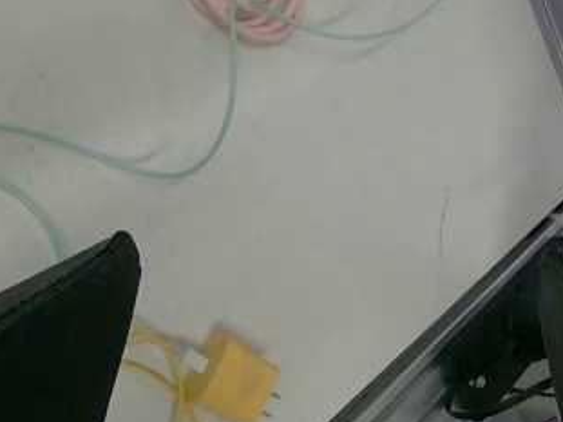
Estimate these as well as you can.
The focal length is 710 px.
Measured from the camera, the closer of point [353, 51] and point [127, 64] is point [127, 64].
The camera's distance to point [404, 301] comes out to 0.546 metres.
The camera sees point [424, 374] at a depth of 0.551 metres.
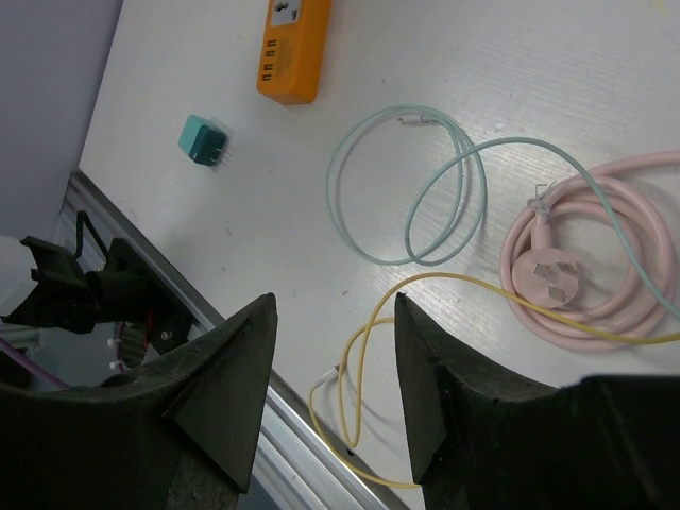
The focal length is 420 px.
Measured from the camera, the closer of point [652, 295] and point [423, 427] is point [423, 427].
The camera's distance to point [333, 120] comes out to 0.374 metres.
The camera sees point [503, 352] at a depth of 0.282 metres.
